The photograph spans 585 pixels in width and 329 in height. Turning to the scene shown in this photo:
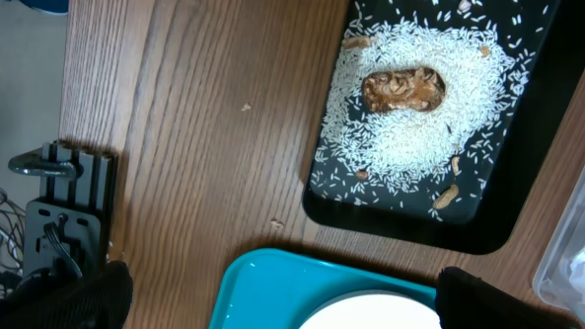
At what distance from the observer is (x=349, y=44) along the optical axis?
275 mm

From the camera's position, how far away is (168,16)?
0.891 ft

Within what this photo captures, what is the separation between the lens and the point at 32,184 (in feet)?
4.013

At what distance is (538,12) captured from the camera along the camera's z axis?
0.890 feet

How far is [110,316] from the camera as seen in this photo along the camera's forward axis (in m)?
0.084

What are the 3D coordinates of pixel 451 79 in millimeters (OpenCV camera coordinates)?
(139, -74, 283)

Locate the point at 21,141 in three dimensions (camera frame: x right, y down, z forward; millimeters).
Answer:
(-1029, -86, 1178)

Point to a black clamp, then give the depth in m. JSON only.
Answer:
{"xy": [62, 209], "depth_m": 0.286}

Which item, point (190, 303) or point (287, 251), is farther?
point (190, 303)

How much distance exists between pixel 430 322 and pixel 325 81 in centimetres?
26.7

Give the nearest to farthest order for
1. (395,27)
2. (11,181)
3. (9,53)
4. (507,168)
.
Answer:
(395,27) → (507,168) → (9,53) → (11,181)

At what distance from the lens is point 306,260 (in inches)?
12.52

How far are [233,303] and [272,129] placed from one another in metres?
0.193

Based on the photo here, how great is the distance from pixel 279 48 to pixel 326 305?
0.255 metres

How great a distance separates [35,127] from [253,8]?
128.9 cm

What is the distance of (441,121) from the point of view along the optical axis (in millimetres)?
292

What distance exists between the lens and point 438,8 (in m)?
0.269
